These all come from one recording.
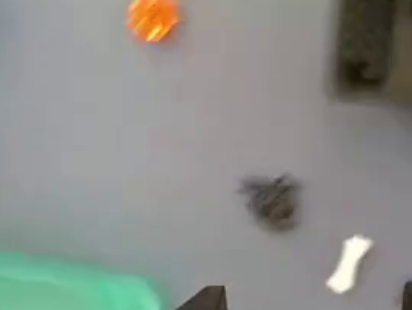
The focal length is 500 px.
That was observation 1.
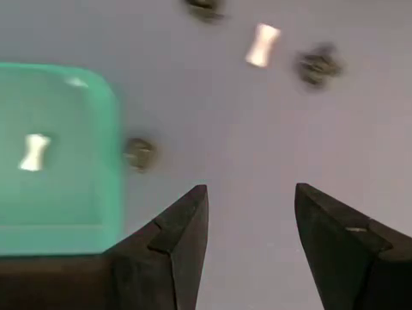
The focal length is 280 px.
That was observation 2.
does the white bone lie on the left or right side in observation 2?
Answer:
Left
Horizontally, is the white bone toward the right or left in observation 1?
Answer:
Right
